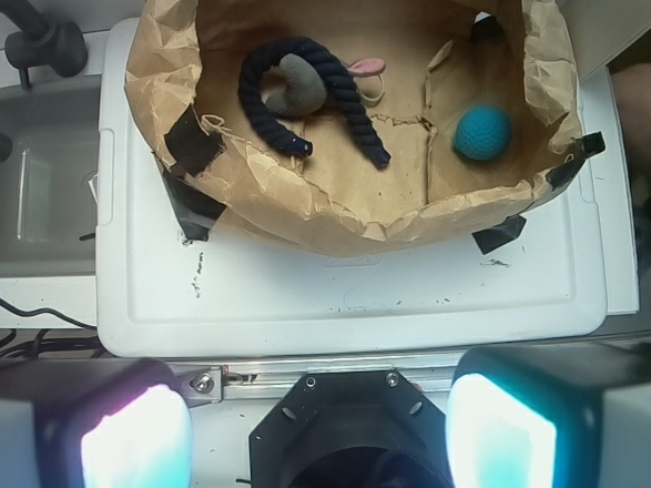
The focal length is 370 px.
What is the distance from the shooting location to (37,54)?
279mm

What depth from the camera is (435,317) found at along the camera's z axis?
28.4cm

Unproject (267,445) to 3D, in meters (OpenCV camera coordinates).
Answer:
(-0.038, 0.134, 0.234)

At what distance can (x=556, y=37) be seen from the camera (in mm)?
198

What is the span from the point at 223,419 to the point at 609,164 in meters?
0.381

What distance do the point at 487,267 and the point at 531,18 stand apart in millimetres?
172

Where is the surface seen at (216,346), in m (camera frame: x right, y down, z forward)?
(-0.084, 0.079, 0.276)

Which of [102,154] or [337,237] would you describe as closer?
[337,237]

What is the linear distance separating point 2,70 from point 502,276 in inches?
19.33

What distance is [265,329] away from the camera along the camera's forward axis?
0.279 m

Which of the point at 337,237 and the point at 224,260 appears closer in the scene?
the point at 337,237

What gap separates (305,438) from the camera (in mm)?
221

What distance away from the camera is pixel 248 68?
0.899 feet

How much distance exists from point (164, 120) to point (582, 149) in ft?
0.670

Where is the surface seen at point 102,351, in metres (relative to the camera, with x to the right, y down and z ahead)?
(-0.180, 0.087, 0.278)

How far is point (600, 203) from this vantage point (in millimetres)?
302

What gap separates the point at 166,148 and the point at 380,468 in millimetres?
194

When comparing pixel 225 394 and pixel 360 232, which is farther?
pixel 225 394

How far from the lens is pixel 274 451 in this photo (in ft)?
0.759

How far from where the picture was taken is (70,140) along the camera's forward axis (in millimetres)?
311

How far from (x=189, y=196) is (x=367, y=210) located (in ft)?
0.451
